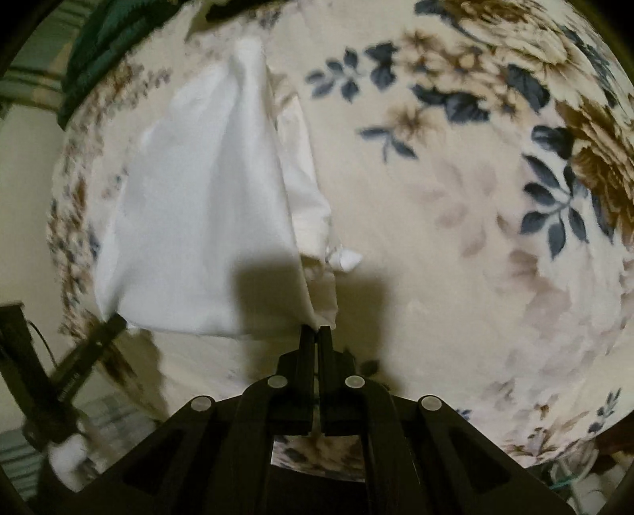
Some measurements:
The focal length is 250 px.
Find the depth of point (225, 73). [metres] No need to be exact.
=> 0.14
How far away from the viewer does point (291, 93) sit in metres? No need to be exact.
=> 0.17
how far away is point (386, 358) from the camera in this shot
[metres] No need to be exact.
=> 0.15
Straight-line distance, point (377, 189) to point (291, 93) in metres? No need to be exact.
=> 0.11
